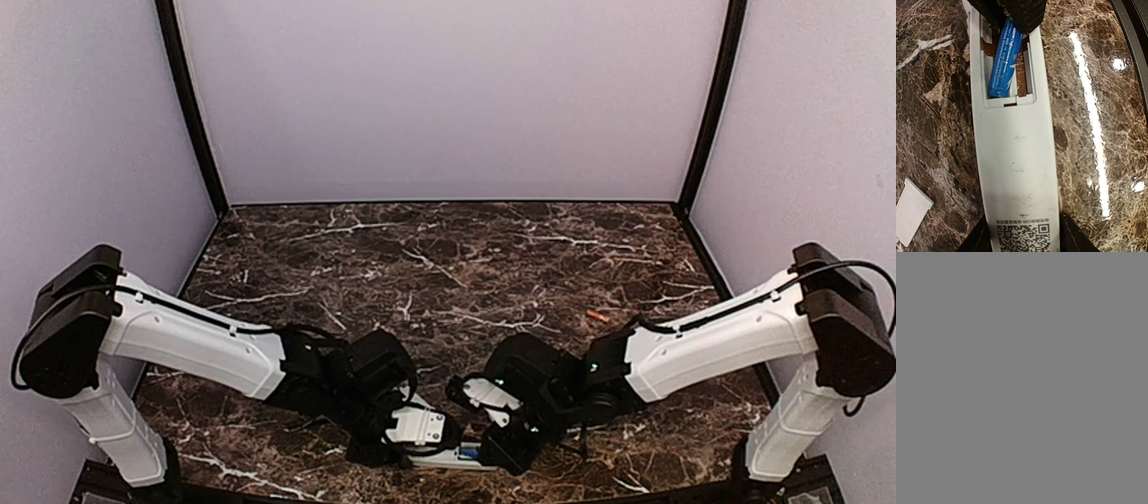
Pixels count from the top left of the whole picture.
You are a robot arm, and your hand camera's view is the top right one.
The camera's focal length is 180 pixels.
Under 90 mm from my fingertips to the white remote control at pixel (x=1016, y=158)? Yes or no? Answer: Yes.
